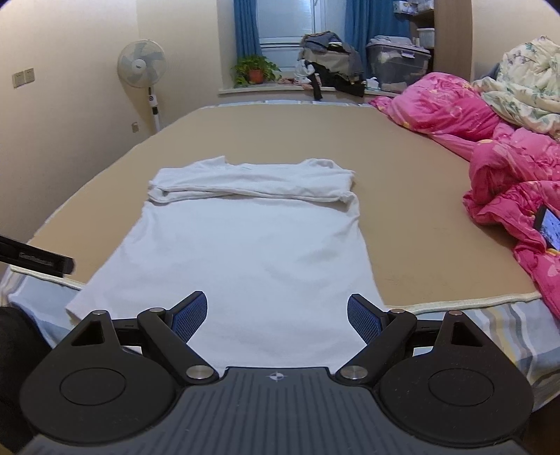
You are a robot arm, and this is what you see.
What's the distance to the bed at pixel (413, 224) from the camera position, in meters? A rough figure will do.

Looks like 0.50 m.

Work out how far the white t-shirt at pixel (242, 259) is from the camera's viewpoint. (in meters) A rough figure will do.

The camera is 0.42 m from the white t-shirt at pixel (242, 259).

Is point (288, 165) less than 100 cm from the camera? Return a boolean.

True

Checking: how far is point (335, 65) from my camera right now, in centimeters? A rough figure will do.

Somewhere near 199 cm.

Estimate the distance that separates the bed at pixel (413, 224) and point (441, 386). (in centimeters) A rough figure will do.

My estimate is 52 cm.

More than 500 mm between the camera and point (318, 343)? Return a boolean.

False

